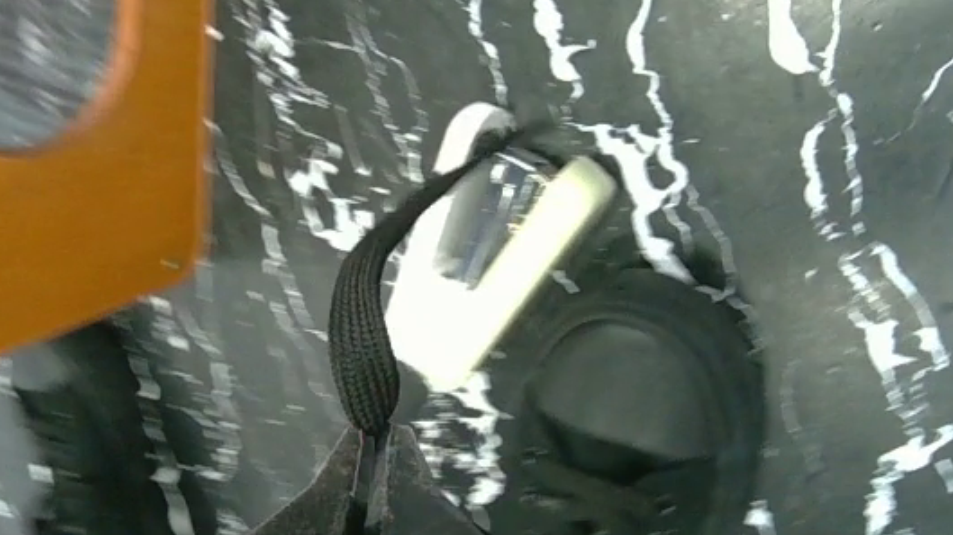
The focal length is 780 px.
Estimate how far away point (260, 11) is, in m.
0.32
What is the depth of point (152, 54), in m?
0.31
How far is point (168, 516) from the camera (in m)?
0.48
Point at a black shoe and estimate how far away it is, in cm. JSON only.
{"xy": [636, 431], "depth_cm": 25.0}
